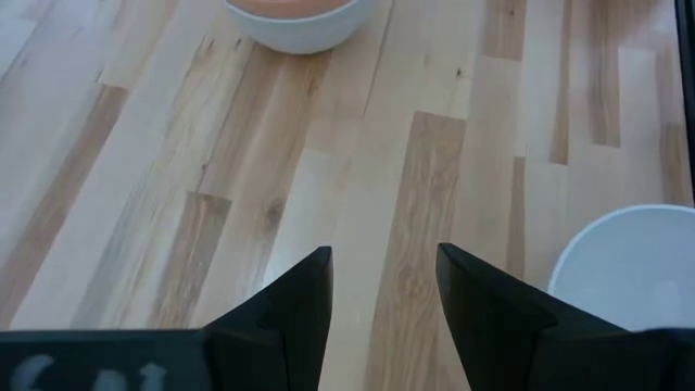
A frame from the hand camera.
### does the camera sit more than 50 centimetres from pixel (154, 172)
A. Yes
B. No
B. No

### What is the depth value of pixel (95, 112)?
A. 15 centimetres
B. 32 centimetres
B. 32 centimetres

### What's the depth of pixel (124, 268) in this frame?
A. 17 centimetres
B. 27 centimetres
B. 27 centimetres

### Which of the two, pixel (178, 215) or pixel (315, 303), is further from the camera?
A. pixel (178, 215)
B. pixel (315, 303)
A. pixel (178, 215)

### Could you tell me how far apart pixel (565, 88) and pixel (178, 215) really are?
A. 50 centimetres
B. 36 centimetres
B. 36 centimetres

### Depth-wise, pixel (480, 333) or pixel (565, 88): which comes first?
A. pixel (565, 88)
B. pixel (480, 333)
B. pixel (480, 333)

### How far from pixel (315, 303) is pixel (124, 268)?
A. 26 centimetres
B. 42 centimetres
A. 26 centimetres

